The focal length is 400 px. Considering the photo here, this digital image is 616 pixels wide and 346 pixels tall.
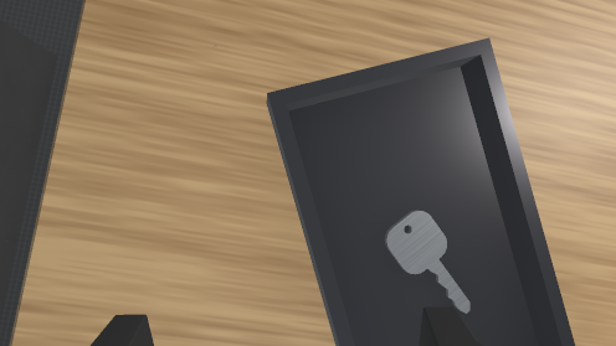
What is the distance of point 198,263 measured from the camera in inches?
7.24

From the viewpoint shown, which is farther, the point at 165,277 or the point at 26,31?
the point at 26,31

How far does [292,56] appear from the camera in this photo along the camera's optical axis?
0.629ft

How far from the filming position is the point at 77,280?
0.178 meters

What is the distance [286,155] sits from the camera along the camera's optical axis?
0.168 m

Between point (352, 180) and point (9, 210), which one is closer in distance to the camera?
point (352, 180)

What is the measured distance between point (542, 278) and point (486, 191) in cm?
4.6

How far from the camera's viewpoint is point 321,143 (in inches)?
7.44

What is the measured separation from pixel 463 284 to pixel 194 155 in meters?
0.144

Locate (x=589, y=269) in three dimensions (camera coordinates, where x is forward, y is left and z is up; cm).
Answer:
(20.7, -14.8, -5.1)

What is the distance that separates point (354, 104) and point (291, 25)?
1.91 inches

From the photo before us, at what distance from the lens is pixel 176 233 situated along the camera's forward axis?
0.601ft

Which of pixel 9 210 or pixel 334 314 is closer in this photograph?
pixel 334 314

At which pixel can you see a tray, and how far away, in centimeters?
(442, 171), 19.6 centimeters

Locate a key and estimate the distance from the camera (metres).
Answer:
(424, 252), 0.190 metres

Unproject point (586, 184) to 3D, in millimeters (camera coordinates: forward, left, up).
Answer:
(208, -148, -6)

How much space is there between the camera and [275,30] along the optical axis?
0.627 feet

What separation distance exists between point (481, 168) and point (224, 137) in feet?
0.416

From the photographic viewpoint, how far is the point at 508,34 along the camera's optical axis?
20.5cm
